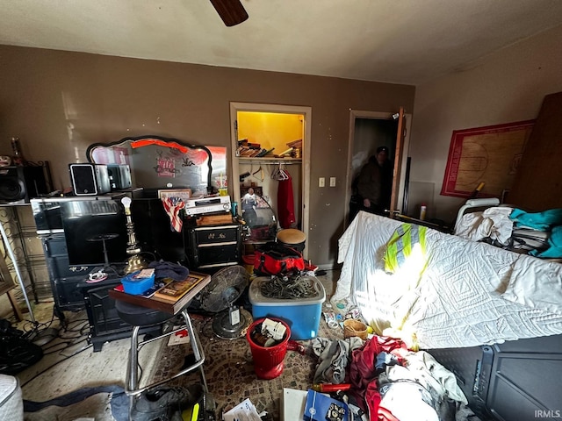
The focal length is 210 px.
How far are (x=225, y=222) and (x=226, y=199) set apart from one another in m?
0.23

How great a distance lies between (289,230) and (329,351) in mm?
1301

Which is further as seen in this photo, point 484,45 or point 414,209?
point 414,209

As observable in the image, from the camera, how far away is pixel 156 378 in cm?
142

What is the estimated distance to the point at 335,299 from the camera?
7.33 feet

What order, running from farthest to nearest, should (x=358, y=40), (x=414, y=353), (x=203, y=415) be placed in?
(x=358, y=40) → (x=414, y=353) → (x=203, y=415)

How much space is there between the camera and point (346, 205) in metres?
2.91

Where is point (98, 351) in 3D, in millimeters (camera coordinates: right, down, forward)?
(-1431, 1107, 1645)

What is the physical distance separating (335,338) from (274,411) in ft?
2.43

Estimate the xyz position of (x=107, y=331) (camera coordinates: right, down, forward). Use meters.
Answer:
(-1.37, 0.96, 1.66)

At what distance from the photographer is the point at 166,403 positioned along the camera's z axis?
1.06m

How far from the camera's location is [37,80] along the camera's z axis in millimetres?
1939

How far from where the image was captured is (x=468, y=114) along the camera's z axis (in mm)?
2150

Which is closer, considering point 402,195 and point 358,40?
point 358,40

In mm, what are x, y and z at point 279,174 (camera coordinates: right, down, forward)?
(-18, -498, 2934)

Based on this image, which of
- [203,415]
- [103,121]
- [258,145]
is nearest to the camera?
[203,415]

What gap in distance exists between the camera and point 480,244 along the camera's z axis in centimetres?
122

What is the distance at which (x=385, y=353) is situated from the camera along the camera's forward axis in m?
1.42

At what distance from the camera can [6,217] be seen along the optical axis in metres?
2.03

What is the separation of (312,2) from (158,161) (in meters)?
1.94

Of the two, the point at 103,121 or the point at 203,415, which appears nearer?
the point at 203,415

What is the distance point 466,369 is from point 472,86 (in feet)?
8.22

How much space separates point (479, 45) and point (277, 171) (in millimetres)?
2299
